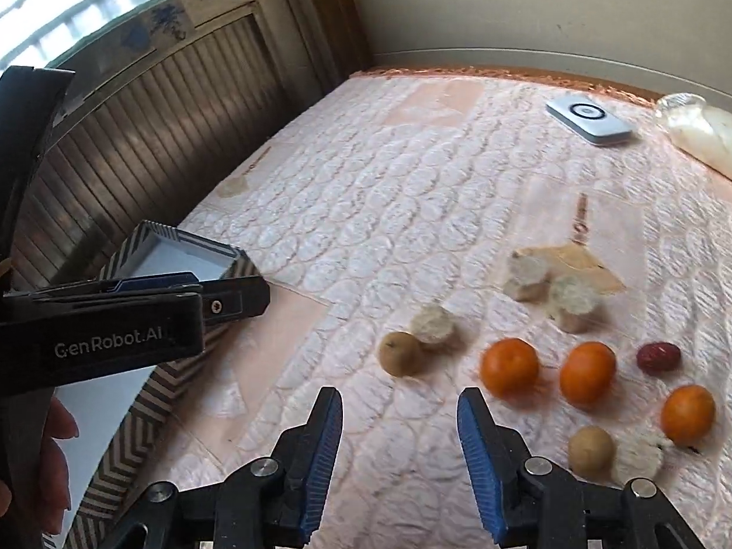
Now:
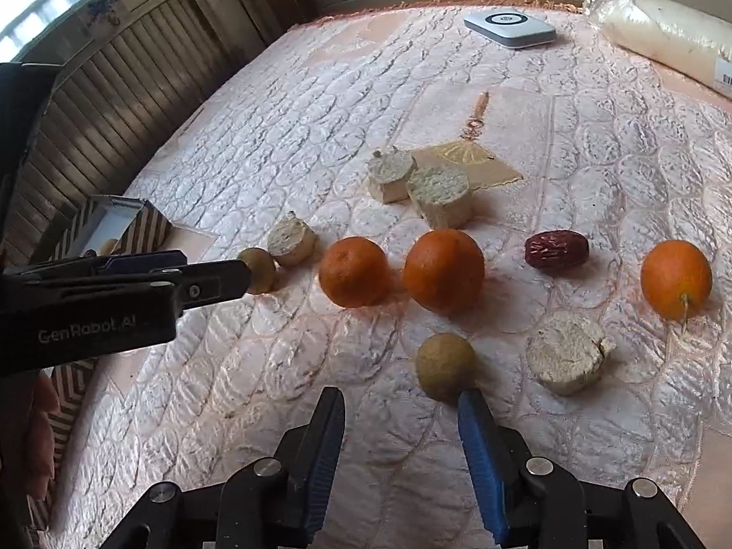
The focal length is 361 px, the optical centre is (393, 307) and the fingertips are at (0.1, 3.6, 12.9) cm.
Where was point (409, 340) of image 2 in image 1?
[554, 428]
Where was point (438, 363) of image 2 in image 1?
[592, 453]
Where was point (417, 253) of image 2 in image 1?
[576, 361]
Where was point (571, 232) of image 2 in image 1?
[672, 346]
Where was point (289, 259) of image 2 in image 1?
[436, 346]
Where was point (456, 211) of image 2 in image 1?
[582, 317]
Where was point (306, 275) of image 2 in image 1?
[449, 362]
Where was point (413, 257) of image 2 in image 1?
[573, 365]
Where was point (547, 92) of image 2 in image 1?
[632, 199]
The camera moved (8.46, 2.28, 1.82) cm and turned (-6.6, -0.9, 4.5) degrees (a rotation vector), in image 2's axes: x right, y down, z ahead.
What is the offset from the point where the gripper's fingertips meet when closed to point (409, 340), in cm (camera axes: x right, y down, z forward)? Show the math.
Same point in image 1: (554, 428)
Lens distortion: too large to triangulate
Depth ≈ 15.5 cm
Right of the camera = (x - centre x) × depth / focal length = (409 - 393) × 15.5 / 361 = 0.7 cm
Down from the camera = (y - centre y) × depth / focal length = (340 - 307) × 15.5 / 361 = 1.4 cm
Offset = (right, down, depth) - fingertips = (0.7, 1.4, 15.5) - (0.1, 3.6, 12.9) = (0.6, -2.2, 2.6) cm
Would closing now pinch that exact spot? no
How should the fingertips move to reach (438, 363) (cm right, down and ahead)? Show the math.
Same point in image 1: (592, 453)
Lens distortion: too large to triangulate
Depth ≈ 12.8 cm
Right of the camera = (x - centre x) × depth / focal length = (438 - 393) × 12.8 / 361 = 1.6 cm
Down from the camera = (y - centre y) × depth / focal length = (363 - 307) × 12.8 / 361 = 2.0 cm
Offset = (right, down, depth) - fingertips = (1.6, 2.0, 12.8) - (0.1, 3.6, 12.9) = (1.5, -1.6, -0.1) cm
Would closing now pinch that exact spot? maybe
